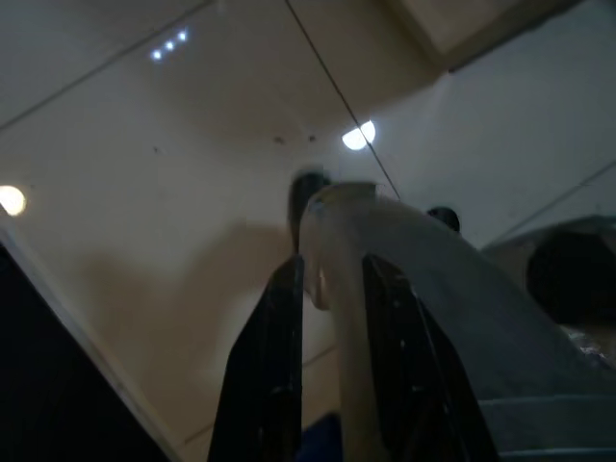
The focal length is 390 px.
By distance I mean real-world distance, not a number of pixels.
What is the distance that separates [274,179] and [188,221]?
0.492 ft

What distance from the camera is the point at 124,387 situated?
63.2 centimetres

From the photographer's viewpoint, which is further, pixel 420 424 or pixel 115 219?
pixel 115 219

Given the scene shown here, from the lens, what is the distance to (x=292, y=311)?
0.293 feet

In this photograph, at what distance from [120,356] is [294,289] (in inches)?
25.04

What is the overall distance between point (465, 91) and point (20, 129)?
68.1cm

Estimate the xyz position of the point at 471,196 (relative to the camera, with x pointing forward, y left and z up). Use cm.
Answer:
(66.7, -27.3, 5.7)

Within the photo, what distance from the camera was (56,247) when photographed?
1.937 ft

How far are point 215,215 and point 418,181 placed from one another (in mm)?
335

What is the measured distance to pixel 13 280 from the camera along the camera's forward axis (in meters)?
0.587

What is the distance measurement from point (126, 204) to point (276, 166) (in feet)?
0.775

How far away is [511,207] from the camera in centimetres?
67.9

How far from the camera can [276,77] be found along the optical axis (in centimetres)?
59.7

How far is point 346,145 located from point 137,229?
0.351 metres

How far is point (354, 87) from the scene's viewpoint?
0.614 m

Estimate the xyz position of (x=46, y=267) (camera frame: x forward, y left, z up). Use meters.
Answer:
(0.591, 0.400, -0.056)

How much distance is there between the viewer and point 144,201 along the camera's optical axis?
0.599 meters

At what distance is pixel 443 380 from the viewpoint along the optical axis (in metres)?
0.075

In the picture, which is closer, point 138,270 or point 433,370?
point 433,370

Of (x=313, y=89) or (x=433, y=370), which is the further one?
(x=313, y=89)

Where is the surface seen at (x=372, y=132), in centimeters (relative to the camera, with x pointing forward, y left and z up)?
(63.0, -9.8, 15.7)
